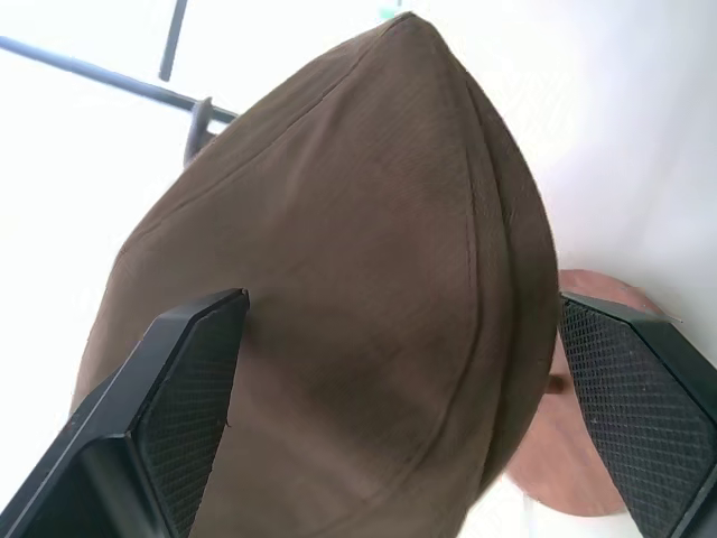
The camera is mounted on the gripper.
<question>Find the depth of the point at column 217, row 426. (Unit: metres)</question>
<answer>0.081</answer>
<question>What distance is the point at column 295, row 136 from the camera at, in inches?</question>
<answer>4.3</answer>
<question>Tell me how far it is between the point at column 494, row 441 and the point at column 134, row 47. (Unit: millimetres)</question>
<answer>1035</answer>
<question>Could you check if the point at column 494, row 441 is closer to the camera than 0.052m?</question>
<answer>no</answer>
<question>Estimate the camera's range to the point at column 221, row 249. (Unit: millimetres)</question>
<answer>116</answer>
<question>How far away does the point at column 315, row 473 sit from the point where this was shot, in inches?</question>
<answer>3.9</answer>
